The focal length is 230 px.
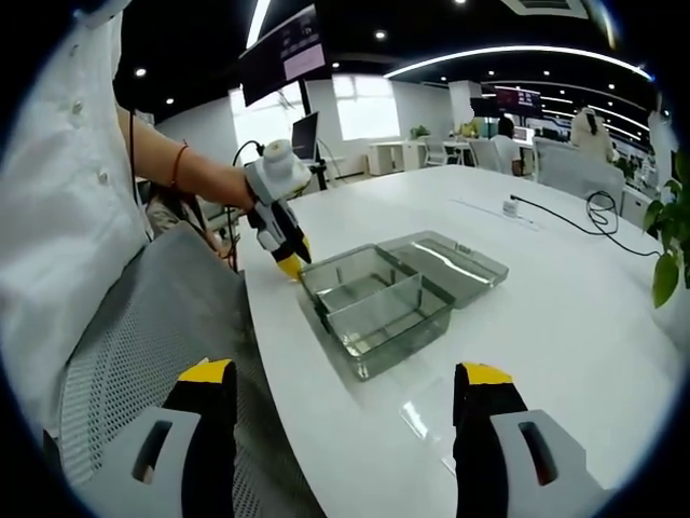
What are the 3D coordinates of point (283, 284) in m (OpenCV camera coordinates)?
(-0.103, 0.034, 0.361)

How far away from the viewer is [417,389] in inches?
6.98

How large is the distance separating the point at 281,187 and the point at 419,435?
31.2 cm

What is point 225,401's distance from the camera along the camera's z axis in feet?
0.325

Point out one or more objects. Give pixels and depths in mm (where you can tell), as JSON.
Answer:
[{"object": "grey mesh chair", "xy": [161, 314]}, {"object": "box", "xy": [373, 307], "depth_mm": 229}]

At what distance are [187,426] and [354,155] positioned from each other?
5.605m

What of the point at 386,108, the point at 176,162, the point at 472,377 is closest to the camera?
the point at 472,377

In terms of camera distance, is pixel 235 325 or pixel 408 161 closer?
pixel 235 325

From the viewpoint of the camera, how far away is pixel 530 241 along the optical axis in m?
0.347

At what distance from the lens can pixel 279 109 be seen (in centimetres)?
397.8

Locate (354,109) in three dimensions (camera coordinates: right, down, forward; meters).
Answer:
(0.194, -3.657, 4.523)

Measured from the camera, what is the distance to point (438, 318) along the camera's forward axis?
0.650 ft

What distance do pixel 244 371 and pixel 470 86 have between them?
6.456m

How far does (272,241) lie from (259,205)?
52 millimetres

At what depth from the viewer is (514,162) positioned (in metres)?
1.565

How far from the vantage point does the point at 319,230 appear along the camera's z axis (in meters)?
0.537

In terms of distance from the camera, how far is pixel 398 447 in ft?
0.436

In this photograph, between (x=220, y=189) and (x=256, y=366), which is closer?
(x=256, y=366)
